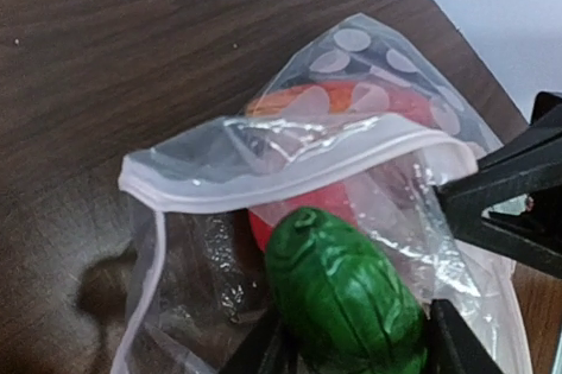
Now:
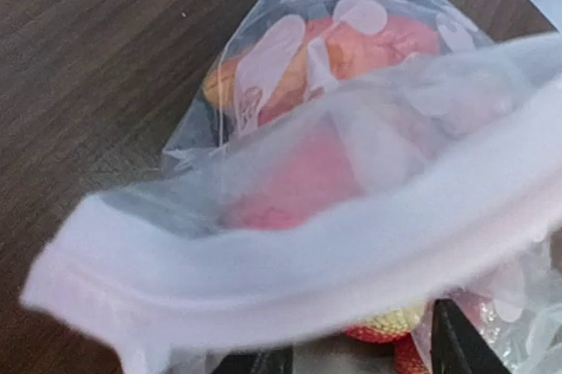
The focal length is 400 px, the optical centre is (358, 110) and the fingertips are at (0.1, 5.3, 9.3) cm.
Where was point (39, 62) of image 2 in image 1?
[108, 45]
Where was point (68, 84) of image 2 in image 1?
[130, 72]
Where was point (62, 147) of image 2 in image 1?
[116, 121]
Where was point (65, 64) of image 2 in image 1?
[131, 55]
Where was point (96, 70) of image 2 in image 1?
[157, 68]
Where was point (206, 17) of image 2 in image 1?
[253, 53]
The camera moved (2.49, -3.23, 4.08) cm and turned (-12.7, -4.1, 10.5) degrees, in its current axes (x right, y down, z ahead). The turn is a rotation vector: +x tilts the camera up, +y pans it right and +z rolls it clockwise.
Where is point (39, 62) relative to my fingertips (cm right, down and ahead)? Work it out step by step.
Match in image 1: (108, 45)
Lens distortion: too large to triangulate
Depth ≈ 16.5 cm
Right of the camera ≈ -16.9 cm
Down from the camera ≈ -2.5 cm
From the fingertips = (right, down, depth) - fingertips = (-16.9, -2.5, 16.5) - (0.1, 5.3, 9.3) = (-17.0, -7.8, 7.2) cm
Between the fingers? no
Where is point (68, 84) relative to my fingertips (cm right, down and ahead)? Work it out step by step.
Match in image 1: (130, 72)
Lens distortion: too large to triangulate
Depth ≈ 17.0 cm
Right of the camera ≈ -15.0 cm
Down from the camera ≈ -1.3 cm
From the fingertips = (right, down, depth) - fingertips = (-15.0, -1.3, 17.0) - (0.1, 5.3, 9.3) = (-15.1, -6.6, 7.7) cm
Between the fingers? no
